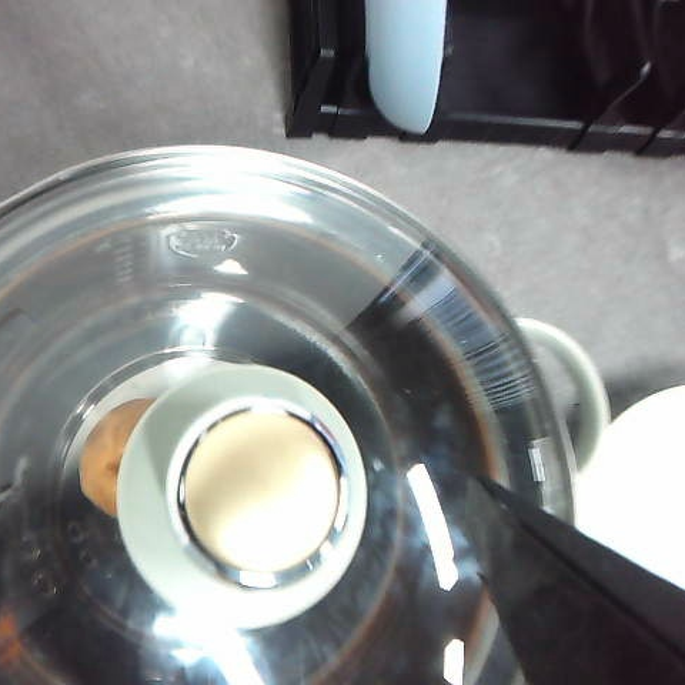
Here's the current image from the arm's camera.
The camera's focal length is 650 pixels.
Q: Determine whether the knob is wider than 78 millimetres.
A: no
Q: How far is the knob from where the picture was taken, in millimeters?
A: 158
